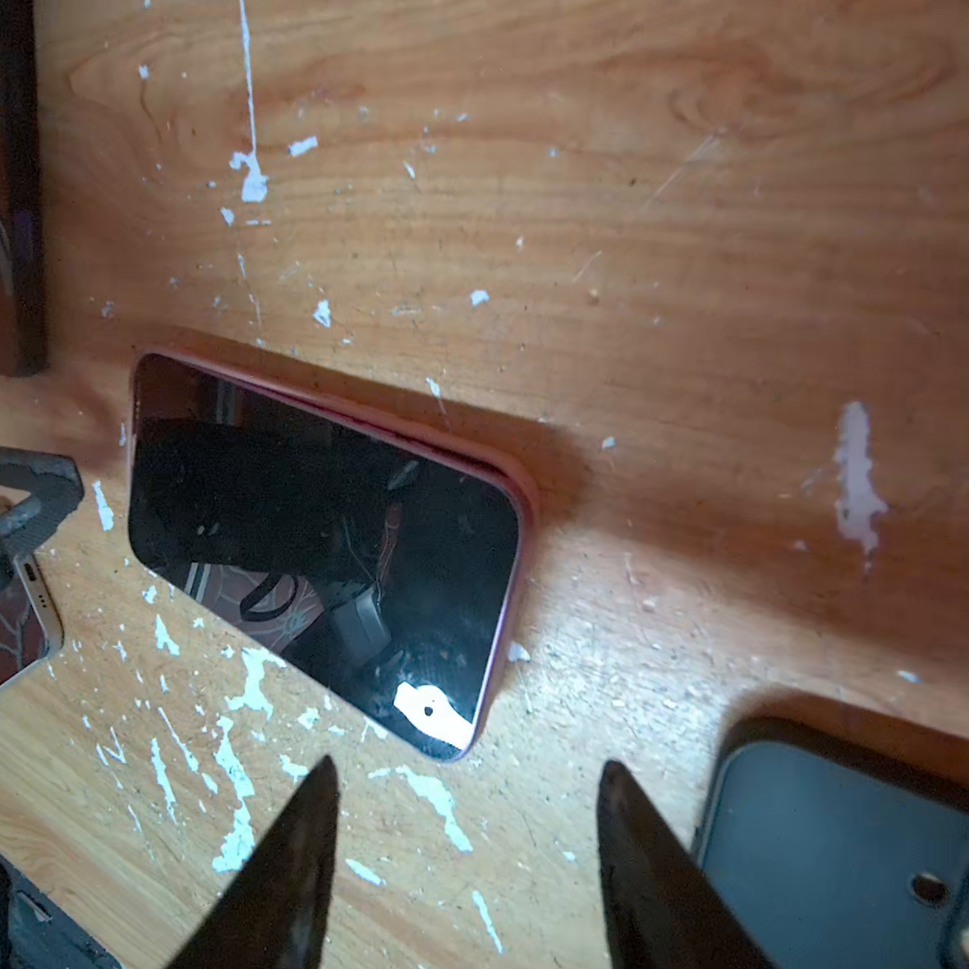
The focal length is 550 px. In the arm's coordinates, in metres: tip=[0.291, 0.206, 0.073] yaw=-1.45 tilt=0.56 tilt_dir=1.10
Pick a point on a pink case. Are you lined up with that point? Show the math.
Pink case: pixel (493, 466)
Where the gripper would land: (564, 647)
Error right in the picture ≈ -0.016 m
Error up in the picture ≈ 0.045 m
Picture right, in the arm's axes = (cos(yaw), sin(yaw)) = (cos(-1.45), sin(-1.45)) = (0.121, -0.993)
Picture up, in the arm's axes = (-sin(yaw), cos(yaw)) = (0.993, 0.121)
Move = error right · picture right + error up · picture up = -0.016 · (0.121, -0.993) + 0.045 · (0.993, 0.121) = (0.043, 0.021) m
Goal = tip + move = (0.291, 0.206) + (0.043, 0.021) = (0.334, 0.227) m
Length of the move = √(0.043² + 0.021²) = 0.048 m
Lined up (within 0.02 m)? 0.048 ≥ 0.02, so no
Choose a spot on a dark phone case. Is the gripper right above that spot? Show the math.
Dark phone case: pixel (822, 829)
Where the gripper would land: (564, 647)
Error right in the picture ≈ 0.059 m
Error up in the picture ≈ -0.024 m
Picture right, in the arm's axes = (cos(yaw), sin(yaw)) = (cos(-1.45), sin(-1.45)) = (0.121, -0.993)
Picture up, in the arm's axes = (-sin(yaw), cos(yaw)) = (0.993, 0.121)
Move = error right · picture right + error up · picture up = 0.059 · (0.121, -0.993) + (-0.024) · (0.993, 0.121) = (-0.017, -0.061) m
Goal = tip + move = (0.291, 0.206) + (-0.017, -0.061) = (0.274, 0.145) m
Length of the move = √((-0.017)² + (-0.061)²) = 0.063 m
Lined up (within 0.02 m)? 0.063 ≥ 0.02, so no
